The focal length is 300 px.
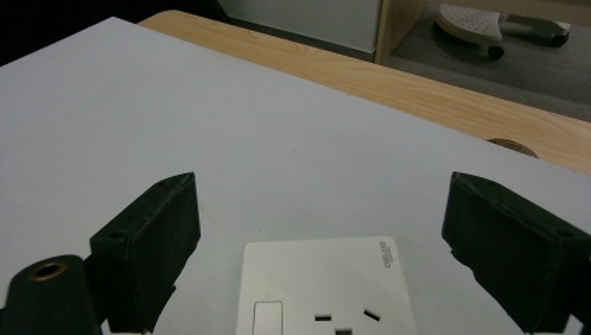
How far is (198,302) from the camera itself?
17.5 cm

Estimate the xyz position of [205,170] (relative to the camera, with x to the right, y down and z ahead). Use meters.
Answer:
(-0.072, 0.003, 0.243)

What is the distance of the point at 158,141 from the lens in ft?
0.885

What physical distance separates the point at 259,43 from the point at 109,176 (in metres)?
0.269

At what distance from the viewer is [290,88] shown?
30.9cm

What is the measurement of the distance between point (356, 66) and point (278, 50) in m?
0.107

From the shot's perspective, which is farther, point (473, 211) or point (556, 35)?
point (556, 35)

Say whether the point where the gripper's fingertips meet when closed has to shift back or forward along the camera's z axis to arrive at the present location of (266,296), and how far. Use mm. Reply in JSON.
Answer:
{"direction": "forward", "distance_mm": 39}

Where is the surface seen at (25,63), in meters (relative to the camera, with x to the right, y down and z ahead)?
(-0.343, -0.132, 0.383)

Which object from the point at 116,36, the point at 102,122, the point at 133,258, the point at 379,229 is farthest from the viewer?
the point at 116,36

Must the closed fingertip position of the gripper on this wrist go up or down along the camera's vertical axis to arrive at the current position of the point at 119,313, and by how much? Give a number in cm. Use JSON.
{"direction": "down", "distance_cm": 2.5}

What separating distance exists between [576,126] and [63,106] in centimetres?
50.4

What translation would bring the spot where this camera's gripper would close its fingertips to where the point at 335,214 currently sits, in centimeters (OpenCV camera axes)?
(1.9, 2.6, 9.6)

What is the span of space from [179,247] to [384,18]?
141.2cm

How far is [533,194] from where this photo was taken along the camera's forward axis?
209mm

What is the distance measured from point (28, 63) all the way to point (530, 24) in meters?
1.975

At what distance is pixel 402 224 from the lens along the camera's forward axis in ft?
0.658

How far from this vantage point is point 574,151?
0.843ft

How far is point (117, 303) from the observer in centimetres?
6.4

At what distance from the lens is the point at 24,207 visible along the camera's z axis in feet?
0.751

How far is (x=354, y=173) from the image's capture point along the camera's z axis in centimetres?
23.1

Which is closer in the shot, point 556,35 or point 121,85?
point 121,85

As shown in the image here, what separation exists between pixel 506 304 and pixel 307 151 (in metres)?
0.184

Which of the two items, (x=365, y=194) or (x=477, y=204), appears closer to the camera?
(x=477, y=204)

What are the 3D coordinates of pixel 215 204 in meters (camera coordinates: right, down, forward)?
(-0.058, 0.027, 0.220)

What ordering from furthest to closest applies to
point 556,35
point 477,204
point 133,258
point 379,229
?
1. point 556,35
2. point 379,229
3. point 477,204
4. point 133,258

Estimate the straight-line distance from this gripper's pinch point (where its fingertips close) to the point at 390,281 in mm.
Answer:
76
